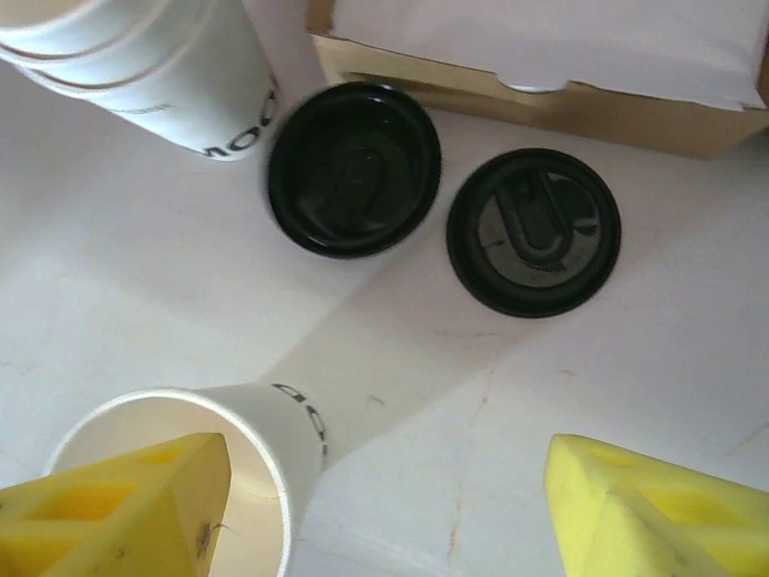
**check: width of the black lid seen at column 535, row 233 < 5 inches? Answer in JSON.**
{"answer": true}

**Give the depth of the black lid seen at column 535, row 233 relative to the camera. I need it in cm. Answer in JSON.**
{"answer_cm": 22.0}

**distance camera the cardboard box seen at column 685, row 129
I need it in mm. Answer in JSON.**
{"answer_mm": 215}

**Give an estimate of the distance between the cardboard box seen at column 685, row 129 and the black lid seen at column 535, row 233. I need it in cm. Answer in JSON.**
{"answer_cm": 8.3}

